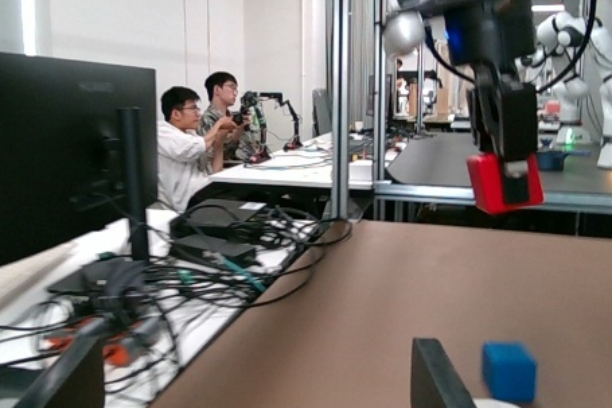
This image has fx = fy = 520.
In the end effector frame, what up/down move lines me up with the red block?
up: 9 mm
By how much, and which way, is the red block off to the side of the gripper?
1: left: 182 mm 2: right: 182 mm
2
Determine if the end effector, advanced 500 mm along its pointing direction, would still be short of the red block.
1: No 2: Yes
1
